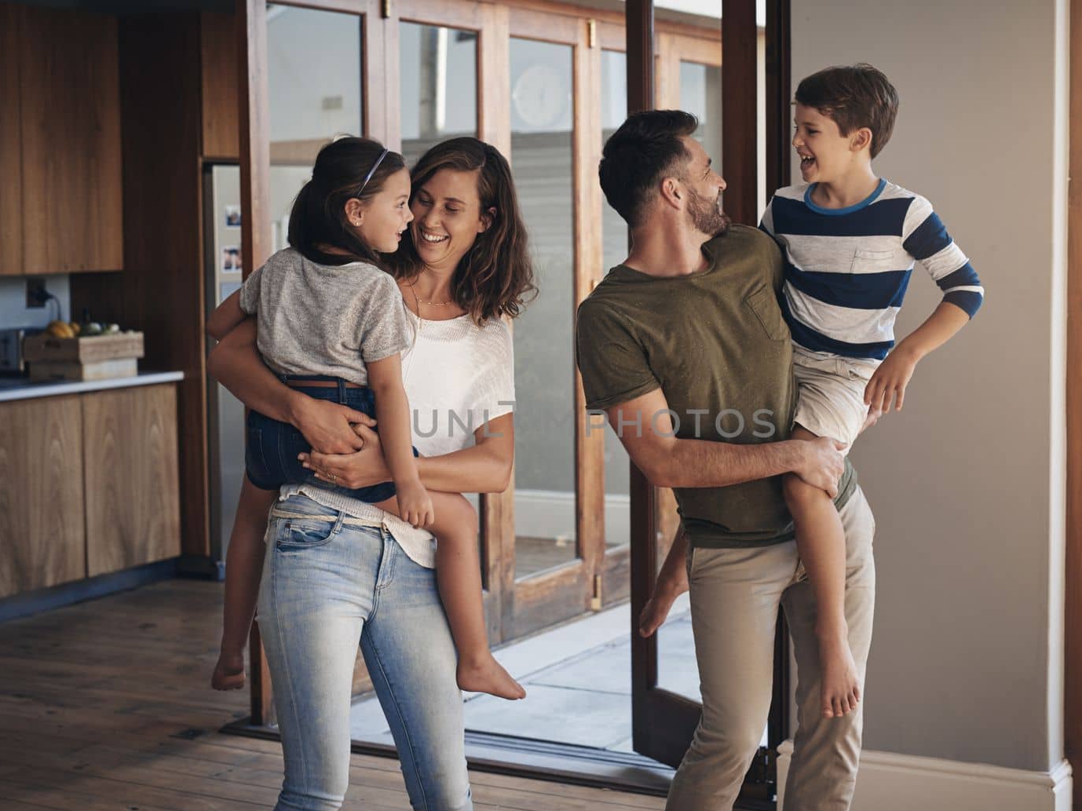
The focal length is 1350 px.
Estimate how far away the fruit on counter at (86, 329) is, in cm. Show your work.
Edge pixels: (44, 332), (137, 332)
Real span: about 40.2 cm
Span in pixels = 137 - 44 = 93 px
Depth = focal length * real span / span in pixels = 1350 * 40.2 / 93 = 583.5 cm
